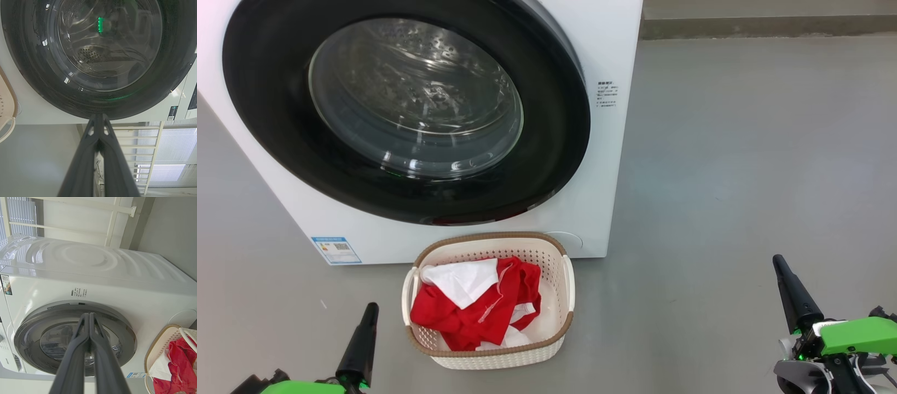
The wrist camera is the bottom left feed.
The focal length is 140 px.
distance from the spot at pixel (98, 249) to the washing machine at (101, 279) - 308 mm
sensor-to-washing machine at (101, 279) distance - 439 mm
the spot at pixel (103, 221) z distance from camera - 1176 mm
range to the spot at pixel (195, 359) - 466 mm
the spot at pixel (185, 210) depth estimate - 675 mm
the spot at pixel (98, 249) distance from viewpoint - 692 mm
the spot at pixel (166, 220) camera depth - 807 mm
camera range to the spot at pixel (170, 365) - 484 mm
